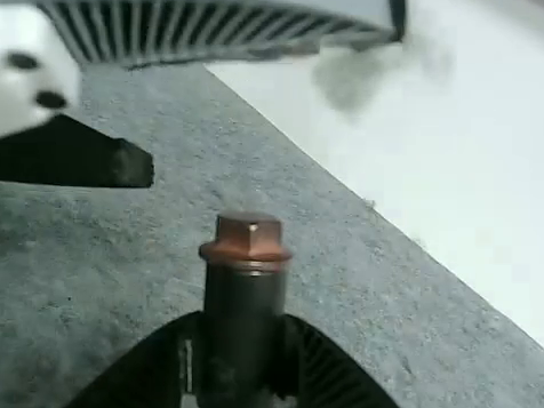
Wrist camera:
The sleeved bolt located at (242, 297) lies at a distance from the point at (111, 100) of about 40.9 centimeters.
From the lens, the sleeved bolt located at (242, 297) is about 10.6 centimeters away.
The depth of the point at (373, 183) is 53.2 centimeters.
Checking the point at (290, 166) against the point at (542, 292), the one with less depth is the point at (542, 292).
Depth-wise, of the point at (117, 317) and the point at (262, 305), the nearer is the point at (262, 305).
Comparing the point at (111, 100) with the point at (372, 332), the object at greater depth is the point at (111, 100).
